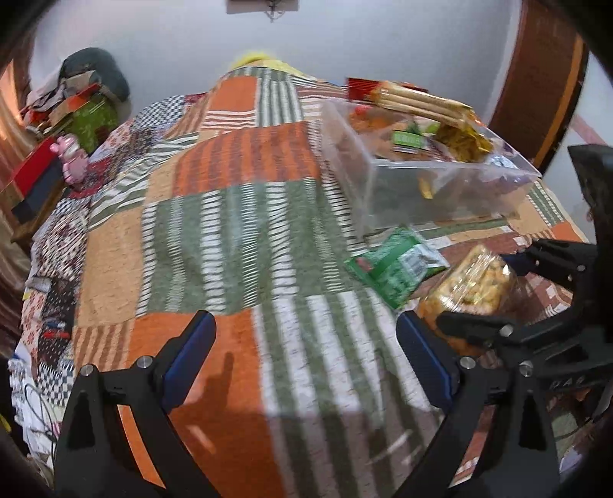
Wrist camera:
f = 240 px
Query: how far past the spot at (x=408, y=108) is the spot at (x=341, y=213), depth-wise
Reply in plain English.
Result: The front-to-back separation from the spot at (x=408, y=108) back to the spot at (x=341, y=213) is 7.0 cm.
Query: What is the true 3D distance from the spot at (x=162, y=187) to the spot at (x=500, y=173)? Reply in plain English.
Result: The 3D distance between the spot at (x=162, y=187) and the spot at (x=500, y=173) comes to 34.8 cm.
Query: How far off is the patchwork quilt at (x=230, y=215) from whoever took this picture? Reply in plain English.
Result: The range from the camera to the patchwork quilt at (x=230, y=215) is 21.1 cm.
